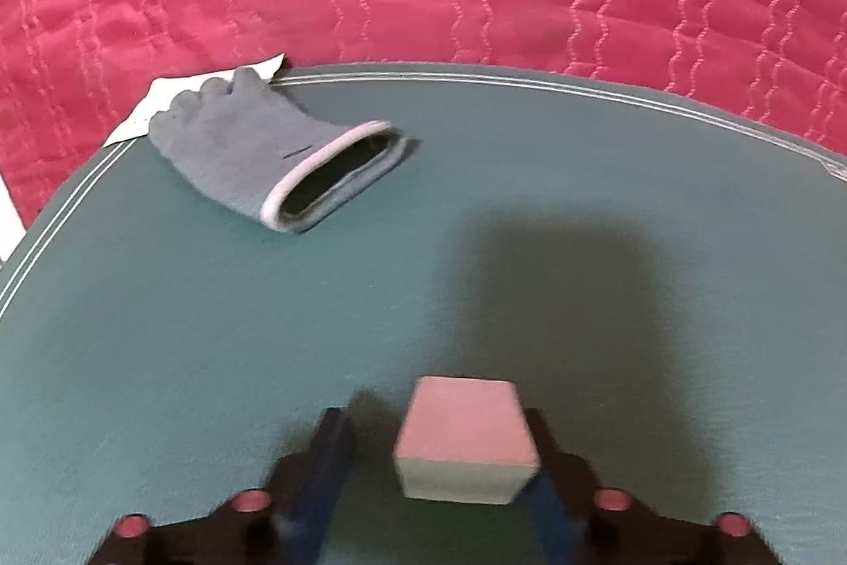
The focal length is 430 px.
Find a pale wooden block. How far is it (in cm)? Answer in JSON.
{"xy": [465, 444], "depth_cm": 9.6}
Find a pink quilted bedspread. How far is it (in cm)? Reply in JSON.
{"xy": [727, 12], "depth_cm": 24.8}
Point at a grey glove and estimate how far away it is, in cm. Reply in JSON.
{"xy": [242, 143], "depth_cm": 20.8}
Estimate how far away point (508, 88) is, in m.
0.288
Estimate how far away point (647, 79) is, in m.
0.315
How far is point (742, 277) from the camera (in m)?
0.174
